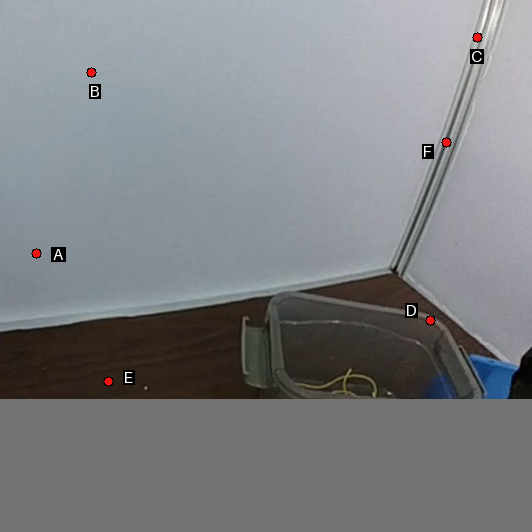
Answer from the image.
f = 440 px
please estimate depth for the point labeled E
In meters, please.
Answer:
0.478
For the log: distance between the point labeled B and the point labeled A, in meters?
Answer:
0.240
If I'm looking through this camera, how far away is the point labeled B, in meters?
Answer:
0.463
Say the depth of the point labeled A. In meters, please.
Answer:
0.515
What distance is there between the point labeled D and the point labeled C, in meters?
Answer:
0.589
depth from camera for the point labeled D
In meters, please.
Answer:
0.539
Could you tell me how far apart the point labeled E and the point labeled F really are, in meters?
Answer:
0.768
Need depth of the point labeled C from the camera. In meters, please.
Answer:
0.793
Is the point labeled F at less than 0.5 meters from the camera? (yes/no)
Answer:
no
